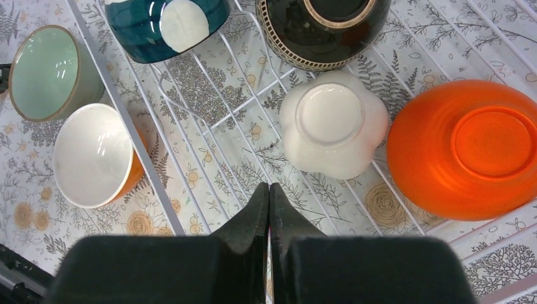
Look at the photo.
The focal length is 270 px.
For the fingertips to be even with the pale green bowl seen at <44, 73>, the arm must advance 231 mm.
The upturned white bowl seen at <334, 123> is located 92 mm from the end effector's fingertips.
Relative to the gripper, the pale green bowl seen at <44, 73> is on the left.
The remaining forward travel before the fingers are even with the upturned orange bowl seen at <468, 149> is 32 mm.
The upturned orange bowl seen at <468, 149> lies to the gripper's right.
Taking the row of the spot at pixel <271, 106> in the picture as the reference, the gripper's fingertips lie below it.
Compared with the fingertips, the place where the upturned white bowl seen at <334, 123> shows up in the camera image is higher.
